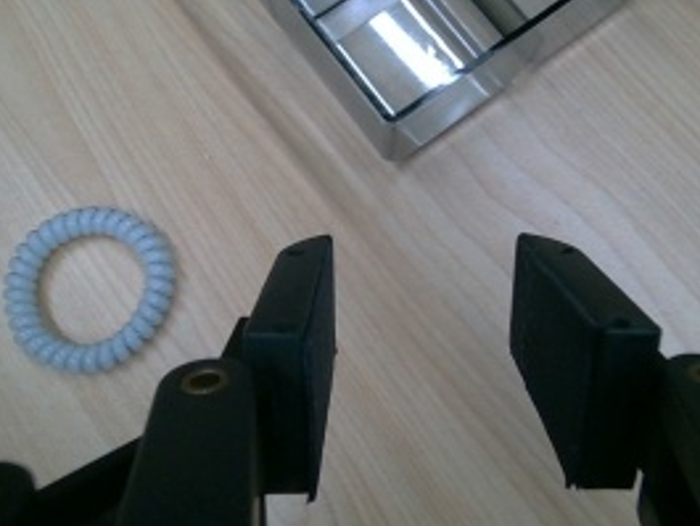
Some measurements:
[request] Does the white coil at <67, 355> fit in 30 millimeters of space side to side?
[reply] No
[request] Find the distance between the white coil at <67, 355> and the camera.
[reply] It's about 7 inches away.
